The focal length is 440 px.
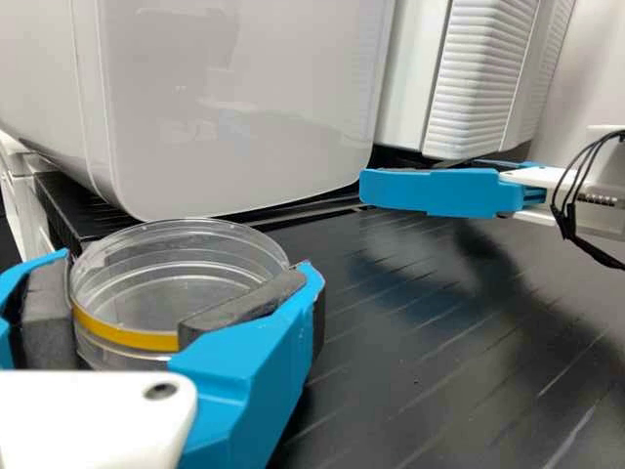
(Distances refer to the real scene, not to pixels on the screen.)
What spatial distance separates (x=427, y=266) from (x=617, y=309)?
0.387ft

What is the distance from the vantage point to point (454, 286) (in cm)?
28.1

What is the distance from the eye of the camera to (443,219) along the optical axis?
0.408m

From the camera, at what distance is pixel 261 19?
0.972 ft

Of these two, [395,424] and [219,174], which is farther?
[219,174]

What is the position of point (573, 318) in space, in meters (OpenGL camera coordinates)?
(0.155, -0.051, -0.259)

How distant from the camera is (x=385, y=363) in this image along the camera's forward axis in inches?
7.94

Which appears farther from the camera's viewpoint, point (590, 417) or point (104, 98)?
point (104, 98)

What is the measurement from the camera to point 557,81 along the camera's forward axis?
24.66 inches

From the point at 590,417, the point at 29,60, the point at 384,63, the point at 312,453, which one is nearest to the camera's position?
the point at 312,453

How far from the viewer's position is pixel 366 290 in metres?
0.264

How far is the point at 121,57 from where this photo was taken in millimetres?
241

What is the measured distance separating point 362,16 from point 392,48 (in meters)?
0.079

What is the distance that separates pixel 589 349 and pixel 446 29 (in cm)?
30.8

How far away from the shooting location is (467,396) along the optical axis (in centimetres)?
18.7

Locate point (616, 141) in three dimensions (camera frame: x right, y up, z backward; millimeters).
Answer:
(177, 52, -254)

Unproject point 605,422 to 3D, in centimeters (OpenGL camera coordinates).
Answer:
(12.2, -7.9, -18.1)

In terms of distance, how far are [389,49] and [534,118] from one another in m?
0.298

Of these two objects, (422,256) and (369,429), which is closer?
(369,429)

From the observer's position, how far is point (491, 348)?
0.728ft

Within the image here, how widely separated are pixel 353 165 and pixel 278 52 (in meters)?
0.151

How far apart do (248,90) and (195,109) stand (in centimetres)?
4.4

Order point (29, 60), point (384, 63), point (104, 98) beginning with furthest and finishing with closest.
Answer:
point (384, 63), point (29, 60), point (104, 98)
